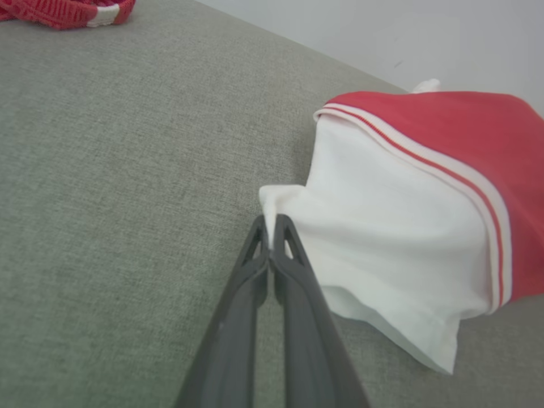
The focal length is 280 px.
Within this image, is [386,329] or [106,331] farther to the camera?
[386,329]

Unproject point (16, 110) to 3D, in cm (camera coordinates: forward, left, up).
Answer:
(13.3, 12.9, 4.7)

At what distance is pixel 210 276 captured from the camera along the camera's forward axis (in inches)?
4.71

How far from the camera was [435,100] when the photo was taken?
0.553 ft

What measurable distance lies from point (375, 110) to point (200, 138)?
0.101m

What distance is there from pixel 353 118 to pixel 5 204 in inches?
6.59

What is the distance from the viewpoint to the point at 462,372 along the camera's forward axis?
0.436 feet

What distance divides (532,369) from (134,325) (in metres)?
0.213

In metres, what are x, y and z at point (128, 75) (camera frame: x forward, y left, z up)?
(0.174, 0.091, 0.082)

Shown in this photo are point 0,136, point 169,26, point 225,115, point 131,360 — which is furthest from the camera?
point 169,26

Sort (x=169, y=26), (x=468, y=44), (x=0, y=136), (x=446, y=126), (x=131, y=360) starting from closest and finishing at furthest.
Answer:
(x=131, y=360) → (x=0, y=136) → (x=446, y=126) → (x=169, y=26) → (x=468, y=44)

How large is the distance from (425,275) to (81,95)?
20.8cm

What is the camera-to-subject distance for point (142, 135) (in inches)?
5.84

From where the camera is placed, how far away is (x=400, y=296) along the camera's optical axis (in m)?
0.130

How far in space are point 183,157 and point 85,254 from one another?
6.8 cm

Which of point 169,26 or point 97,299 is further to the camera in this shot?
point 169,26

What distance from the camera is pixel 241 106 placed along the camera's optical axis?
19.2 centimetres

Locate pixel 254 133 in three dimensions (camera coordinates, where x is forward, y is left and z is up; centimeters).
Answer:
(17.9, 1.1, 4.5)

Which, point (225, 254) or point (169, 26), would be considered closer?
point (225, 254)

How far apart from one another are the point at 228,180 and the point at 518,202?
154 mm

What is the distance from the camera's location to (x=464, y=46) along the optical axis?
51.7 cm

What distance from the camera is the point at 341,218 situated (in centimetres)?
12.7

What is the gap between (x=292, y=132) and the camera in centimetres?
19.3
